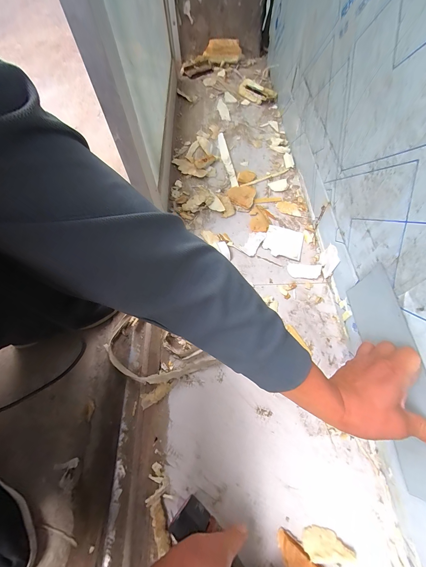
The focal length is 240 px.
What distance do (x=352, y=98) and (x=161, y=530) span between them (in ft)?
2.707

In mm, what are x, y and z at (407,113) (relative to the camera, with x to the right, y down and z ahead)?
(258, -226, 316)

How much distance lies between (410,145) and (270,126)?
71.6cm

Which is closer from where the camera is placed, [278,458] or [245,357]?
[245,357]

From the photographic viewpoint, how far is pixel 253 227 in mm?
648

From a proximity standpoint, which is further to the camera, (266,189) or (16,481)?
(266,189)

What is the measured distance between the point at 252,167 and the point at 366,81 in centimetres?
40.1

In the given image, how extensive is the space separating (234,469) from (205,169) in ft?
2.559

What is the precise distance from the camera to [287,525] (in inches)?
14.61

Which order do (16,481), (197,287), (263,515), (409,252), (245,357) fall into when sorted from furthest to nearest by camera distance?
(16,481) → (263,515) → (409,252) → (245,357) → (197,287)

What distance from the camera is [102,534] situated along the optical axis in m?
0.382

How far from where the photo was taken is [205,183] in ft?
2.471

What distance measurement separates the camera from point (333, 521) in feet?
1.229

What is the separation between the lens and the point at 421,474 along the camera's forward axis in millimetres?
306

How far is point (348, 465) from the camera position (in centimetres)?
40.7

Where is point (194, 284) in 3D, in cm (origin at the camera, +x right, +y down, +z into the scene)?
(-1.7, 0.1, 21.7)

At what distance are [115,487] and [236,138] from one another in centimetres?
103.5

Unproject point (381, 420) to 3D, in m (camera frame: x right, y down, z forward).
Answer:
(0.193, 0.158, 0.272)

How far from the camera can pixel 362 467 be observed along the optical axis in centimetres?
40.4

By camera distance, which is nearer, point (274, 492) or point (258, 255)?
point (274, 492)

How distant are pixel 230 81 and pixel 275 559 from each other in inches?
61.30

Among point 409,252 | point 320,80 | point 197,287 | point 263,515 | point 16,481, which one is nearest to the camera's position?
point 197,287

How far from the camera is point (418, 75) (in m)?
0.312
